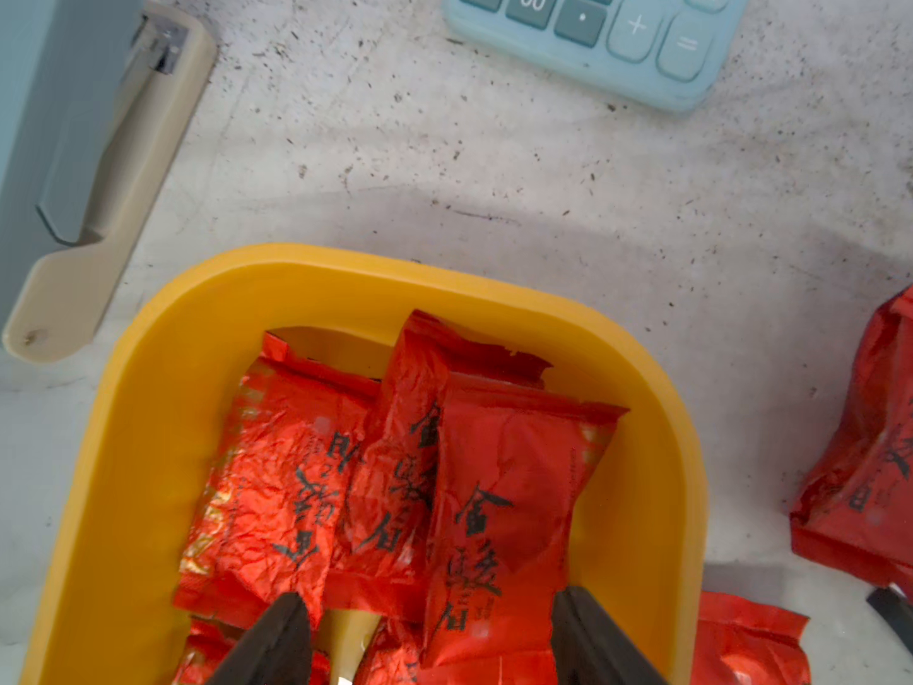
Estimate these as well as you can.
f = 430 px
The distance from the camera to the red foil sachet at 522,440 is 12.4 centimetres.
The hand-frame displacement from the fingertips to the yellow storage box at 337,301 is 3.2 centimetres to the left, 4.4 centimetres up and 7.4 centimetres forward.
For the fingers to line up with the red foil sachet at 522,440, the hand should shift 2.6 centimetres to the right.
